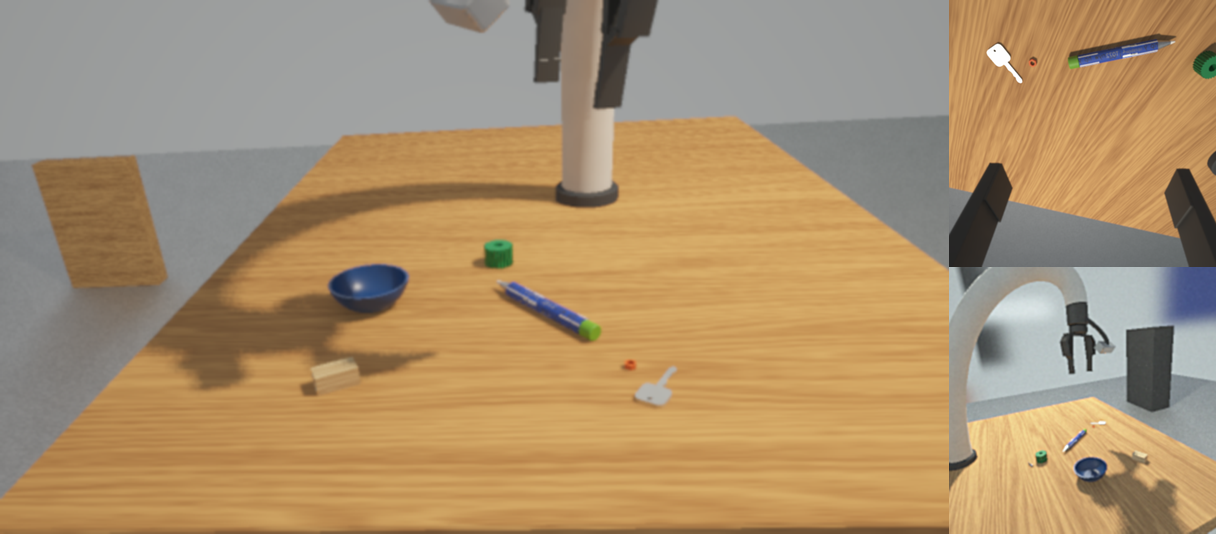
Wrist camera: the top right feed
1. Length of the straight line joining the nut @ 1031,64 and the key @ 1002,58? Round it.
The direct distance between the nut @ 1031,64 and the key @ 1002,58 works out to 4 cm.
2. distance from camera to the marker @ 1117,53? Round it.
The camera sees the marker @ 1117,53 at a depth of 26 cm.
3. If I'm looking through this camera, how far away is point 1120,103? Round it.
Along the camera's viewing axis, point 1120,103 is 33 cm out.
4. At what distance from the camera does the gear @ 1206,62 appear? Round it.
In camera coordinates, the gear @ 1206,62 has a depth of 27 cm.
